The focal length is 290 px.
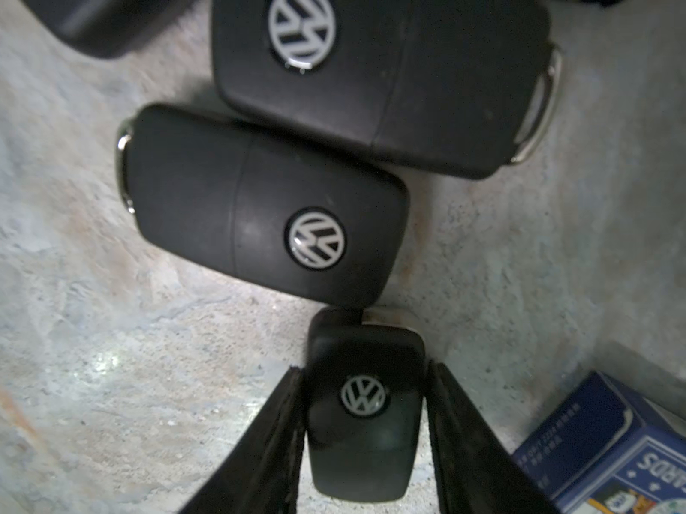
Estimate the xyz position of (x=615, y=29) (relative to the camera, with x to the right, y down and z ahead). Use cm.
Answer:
(6.8, -5.3, 6.7)

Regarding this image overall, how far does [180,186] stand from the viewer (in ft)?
0.24

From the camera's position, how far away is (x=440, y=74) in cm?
6.1

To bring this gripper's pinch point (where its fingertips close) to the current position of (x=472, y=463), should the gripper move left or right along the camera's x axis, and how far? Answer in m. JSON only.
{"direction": "right", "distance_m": 0.022}

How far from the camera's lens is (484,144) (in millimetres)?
63

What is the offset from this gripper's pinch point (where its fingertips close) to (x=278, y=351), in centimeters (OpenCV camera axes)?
(-2.8, -2.1, 0.3)

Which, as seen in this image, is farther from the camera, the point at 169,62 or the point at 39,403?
the point at 39,403

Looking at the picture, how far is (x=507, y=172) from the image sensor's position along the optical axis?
7.8cm

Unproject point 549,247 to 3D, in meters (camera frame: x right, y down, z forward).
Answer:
(0.061, -0.003, 0.082)

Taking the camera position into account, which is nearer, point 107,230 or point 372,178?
point 372,178

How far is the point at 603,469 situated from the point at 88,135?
169mm

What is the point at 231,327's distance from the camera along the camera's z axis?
98 millimetres

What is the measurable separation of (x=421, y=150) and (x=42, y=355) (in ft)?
0.46

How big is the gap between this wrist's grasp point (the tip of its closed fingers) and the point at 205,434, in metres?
0.06

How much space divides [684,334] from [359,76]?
0.397ft

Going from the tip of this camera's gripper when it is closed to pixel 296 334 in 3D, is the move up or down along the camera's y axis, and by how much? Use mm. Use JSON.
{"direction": "up", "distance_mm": 26}

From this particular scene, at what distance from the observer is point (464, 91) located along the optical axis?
2.41 inches

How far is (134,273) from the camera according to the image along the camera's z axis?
0.10 meters

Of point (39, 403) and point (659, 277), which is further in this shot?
point (39, 403)

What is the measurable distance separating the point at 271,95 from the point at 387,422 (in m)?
0.08

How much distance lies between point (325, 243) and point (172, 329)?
64 millimetres

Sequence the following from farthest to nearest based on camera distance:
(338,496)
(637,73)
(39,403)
(39,403), (338,496), (637,73)

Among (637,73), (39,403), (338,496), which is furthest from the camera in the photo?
(39,403)

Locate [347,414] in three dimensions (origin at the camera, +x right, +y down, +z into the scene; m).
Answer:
(0.002, 0.041, 0.082)

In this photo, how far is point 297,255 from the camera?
0.07 meters

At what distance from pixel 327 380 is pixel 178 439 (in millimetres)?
70

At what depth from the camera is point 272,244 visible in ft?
0.24
